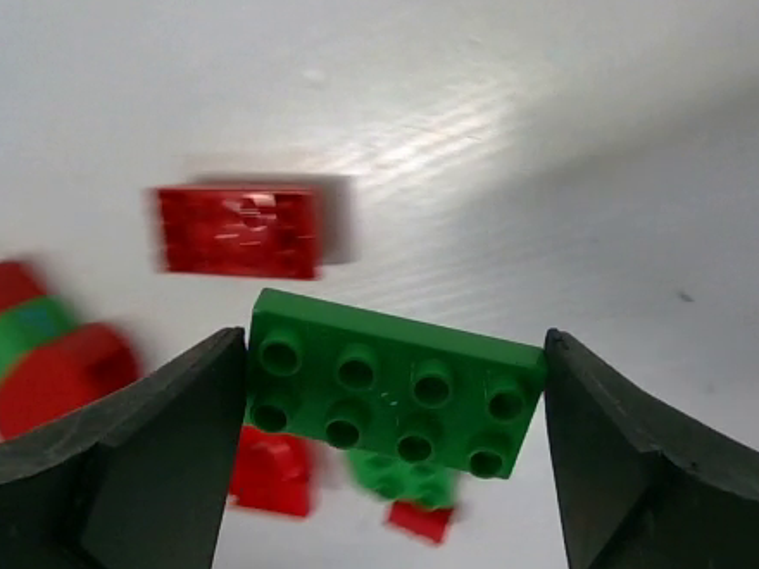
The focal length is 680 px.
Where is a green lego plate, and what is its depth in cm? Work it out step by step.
Position in the image: (392, 383)
Endpoints: (250, 356), (530, 417)
Size in the image = √((530 − 250)² + (417 − 356)²) = 287 px
Real size ≈ 6.0 cm
Distance from the camera = focal length × real size ÷ size in the image = 680 × 6.0 ÷ 287 = 14.2 cm
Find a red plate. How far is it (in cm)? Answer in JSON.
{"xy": [238, 230], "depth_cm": 23.4}
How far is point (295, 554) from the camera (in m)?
0.29
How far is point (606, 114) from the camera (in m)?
0.21
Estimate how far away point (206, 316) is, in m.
0.27
